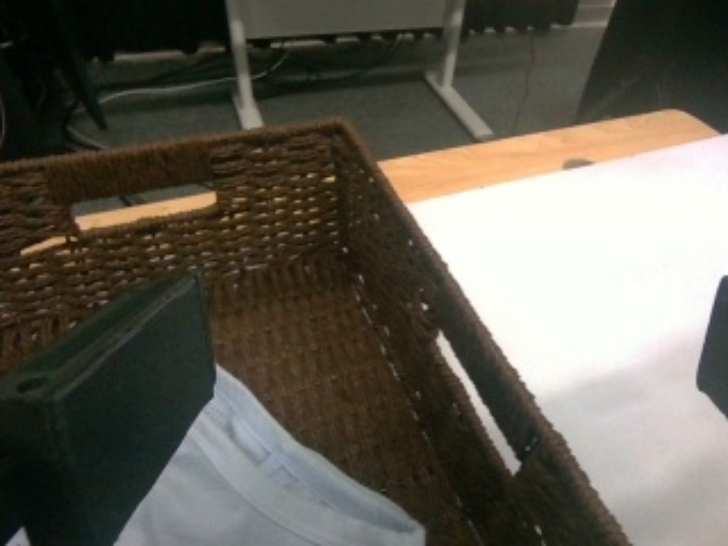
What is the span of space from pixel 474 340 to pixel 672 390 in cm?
20.9

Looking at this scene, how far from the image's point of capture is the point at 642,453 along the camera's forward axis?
29.2 cm

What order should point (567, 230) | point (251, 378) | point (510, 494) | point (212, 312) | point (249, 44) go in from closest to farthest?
point (510, 494) < point (251, 378) < point (212, 312) < point (567, 230) < point (249, 44)

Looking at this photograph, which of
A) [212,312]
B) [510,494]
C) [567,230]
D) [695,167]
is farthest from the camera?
[695,167]

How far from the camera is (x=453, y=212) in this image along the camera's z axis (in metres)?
0.447

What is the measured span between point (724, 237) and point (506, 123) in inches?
57.66

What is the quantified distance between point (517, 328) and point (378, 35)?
2.122 m

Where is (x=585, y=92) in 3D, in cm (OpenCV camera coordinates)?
(71.8, -58.6, 153.4)

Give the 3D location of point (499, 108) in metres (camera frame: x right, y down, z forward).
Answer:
(0.526, -0.640, 1.872)

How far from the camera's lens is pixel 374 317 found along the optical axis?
1.146 feet

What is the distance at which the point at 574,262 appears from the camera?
0.407m

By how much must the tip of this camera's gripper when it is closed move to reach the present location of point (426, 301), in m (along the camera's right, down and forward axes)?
(0.012, 0.012, 0.142)

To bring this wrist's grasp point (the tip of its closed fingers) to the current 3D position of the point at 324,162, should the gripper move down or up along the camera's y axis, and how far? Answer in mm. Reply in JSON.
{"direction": "up", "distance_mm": 76}

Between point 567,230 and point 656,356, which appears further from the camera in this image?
point 567,230

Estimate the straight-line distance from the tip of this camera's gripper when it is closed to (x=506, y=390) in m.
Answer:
0.101

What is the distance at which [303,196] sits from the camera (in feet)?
1.146

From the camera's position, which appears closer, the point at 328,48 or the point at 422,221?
the point at 422,221

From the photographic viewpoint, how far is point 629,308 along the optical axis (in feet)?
1.228

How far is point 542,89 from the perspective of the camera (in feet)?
6.565

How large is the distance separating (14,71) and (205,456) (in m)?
1.512

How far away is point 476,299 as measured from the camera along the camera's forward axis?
1.233 ft

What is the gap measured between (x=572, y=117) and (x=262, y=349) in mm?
1866

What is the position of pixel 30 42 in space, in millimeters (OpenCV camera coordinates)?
(-904, -631, 1430)

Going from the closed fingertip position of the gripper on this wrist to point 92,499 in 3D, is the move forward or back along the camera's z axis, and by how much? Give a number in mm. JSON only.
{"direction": "back", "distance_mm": 47}

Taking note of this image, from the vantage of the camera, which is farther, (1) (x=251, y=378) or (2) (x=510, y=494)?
(1) (x=251, y=378)

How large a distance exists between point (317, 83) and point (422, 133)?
1.624 ft

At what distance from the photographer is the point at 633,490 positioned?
0.277 metres
